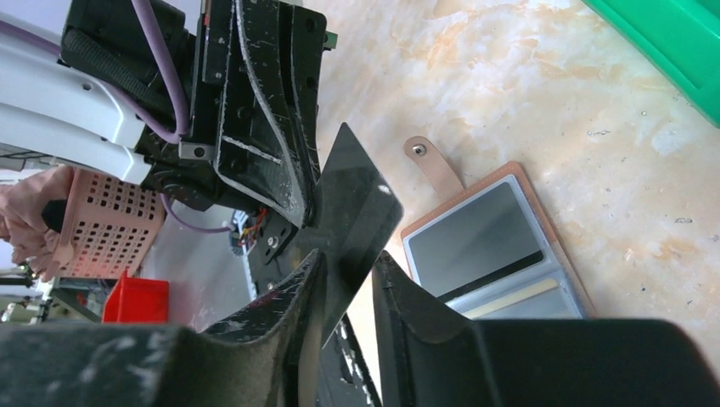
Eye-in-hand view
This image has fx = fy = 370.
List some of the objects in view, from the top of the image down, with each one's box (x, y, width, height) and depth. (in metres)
pink cloth: [0, 166, 75, 108], 0.672 m
pink plastic basket: [42, 170, 122, 111], 0.751 m
red plastic bin: [102, 272, 67, 52], 0.616 m

